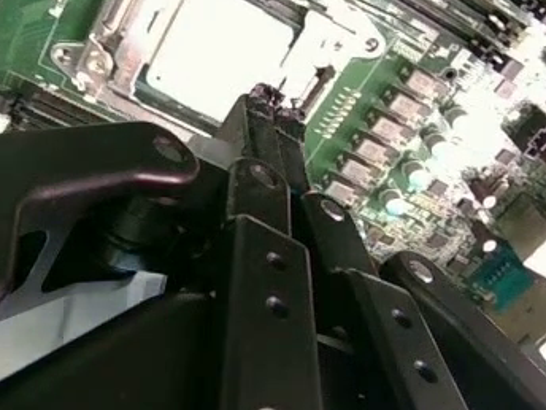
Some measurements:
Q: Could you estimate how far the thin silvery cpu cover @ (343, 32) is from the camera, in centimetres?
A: 21.4 cm
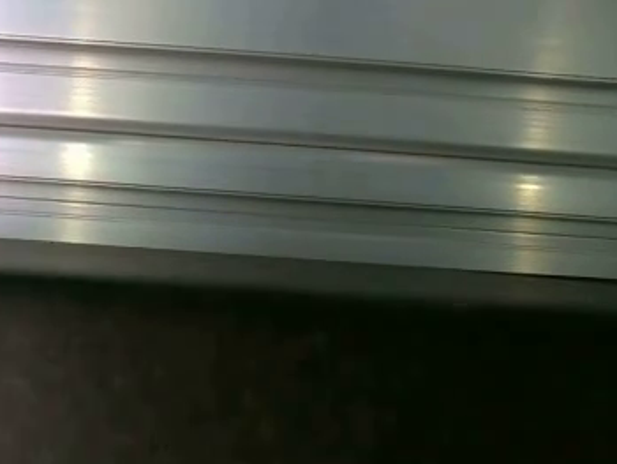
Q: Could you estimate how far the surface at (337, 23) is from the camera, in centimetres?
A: 22.0 cm
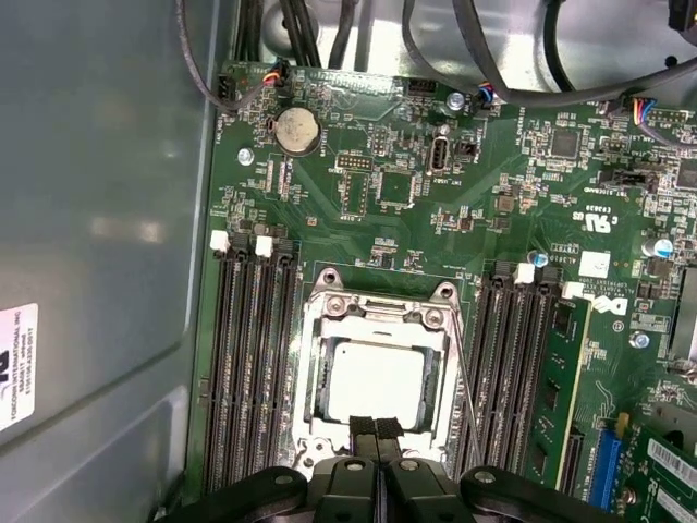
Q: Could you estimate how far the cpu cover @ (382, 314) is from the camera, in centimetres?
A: 20.1 cm
